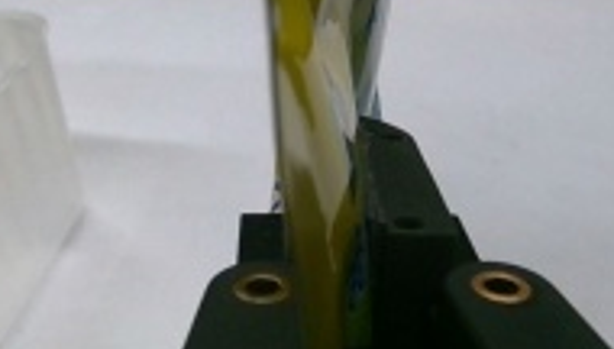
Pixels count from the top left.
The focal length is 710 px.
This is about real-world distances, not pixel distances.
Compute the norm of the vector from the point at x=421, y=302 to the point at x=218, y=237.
They're about 22.2cm apart.
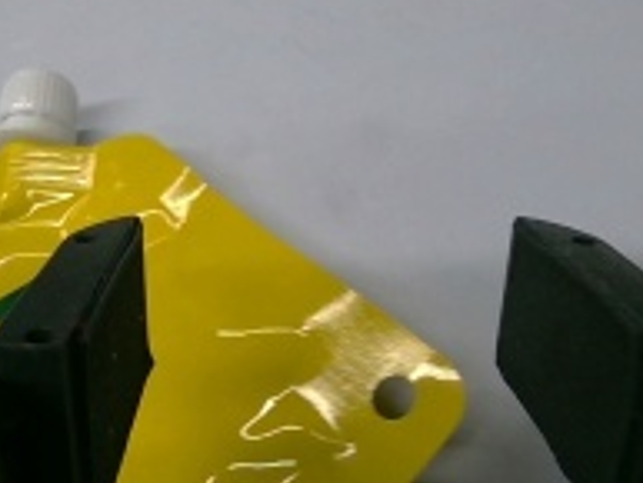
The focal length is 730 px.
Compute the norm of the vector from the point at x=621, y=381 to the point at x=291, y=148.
They're about 11.0cm apart.
